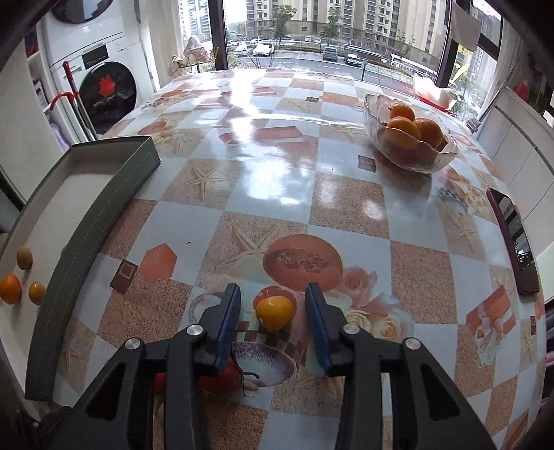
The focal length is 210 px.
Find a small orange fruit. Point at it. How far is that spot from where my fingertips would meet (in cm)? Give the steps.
Where the fingertips would meet: at (273, 295), depth ≈ 12.9 cm
Small orange fruit: at (274, 311), depth ≈ 10.7 cm
Ahead = object depth − fingertip depth = 10.7 − 12.9 = -2.2 cm
Right of the fingertips ≈ 0.0 cm
Down from the fingertips ≈ 0.3 cm
Straight-line distance = √(ahead² + right² + down²) = √((-2.2)² + 0.0² + 0.3²) = 2.2 cm
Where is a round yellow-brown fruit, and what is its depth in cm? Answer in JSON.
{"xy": [402, 124], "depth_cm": 15.5}
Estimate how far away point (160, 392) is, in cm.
8.7
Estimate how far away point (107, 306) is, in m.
0.12
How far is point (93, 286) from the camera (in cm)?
12.6
